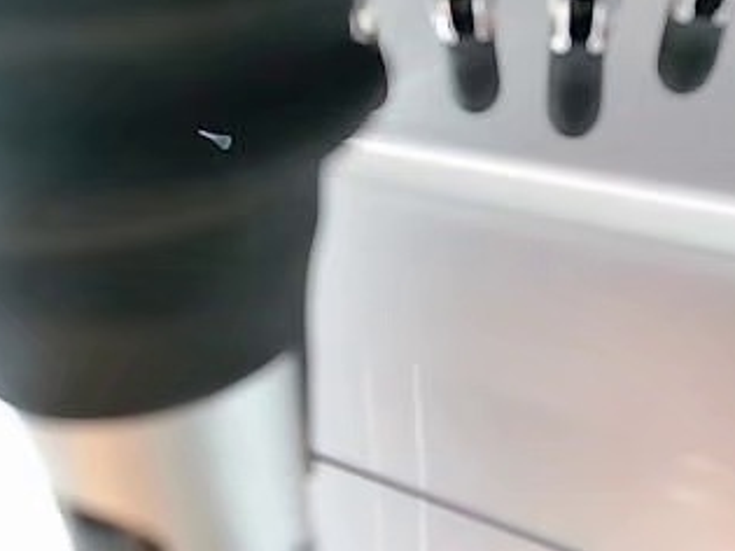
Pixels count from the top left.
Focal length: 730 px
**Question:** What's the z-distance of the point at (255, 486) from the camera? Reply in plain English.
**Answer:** About 84 millimeters from the camera.

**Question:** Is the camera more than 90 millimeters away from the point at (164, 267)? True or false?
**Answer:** false

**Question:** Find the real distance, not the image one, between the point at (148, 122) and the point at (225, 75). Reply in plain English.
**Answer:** Around 7 millimeters.

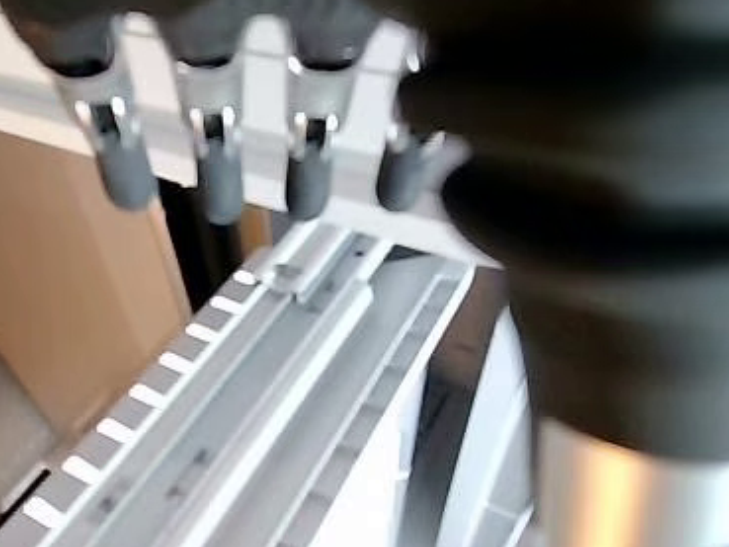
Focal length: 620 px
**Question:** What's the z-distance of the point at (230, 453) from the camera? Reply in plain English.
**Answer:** About 294 millimeters from the camera.

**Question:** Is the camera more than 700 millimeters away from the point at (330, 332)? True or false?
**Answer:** false

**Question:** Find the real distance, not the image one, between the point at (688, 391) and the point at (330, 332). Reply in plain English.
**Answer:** Around 308 millimeters.

